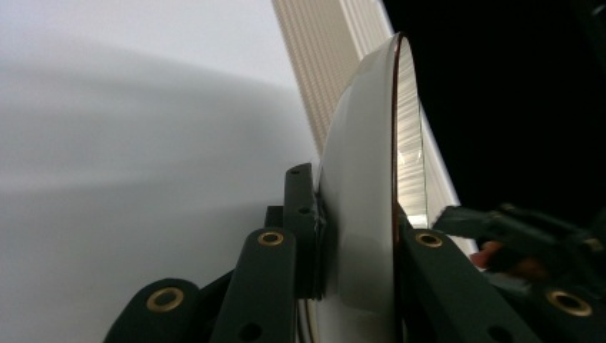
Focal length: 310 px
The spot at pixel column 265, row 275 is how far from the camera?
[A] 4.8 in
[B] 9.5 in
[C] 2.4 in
[C]
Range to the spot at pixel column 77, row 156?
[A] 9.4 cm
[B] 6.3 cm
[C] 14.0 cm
[C]
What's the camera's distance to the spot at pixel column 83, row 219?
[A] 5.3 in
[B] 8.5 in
[A]
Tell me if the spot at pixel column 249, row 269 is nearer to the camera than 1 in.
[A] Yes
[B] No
[B]
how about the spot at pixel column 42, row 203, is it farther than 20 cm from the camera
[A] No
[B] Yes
[A]
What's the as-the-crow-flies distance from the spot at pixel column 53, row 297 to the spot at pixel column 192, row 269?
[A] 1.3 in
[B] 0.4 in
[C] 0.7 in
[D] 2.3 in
[D]
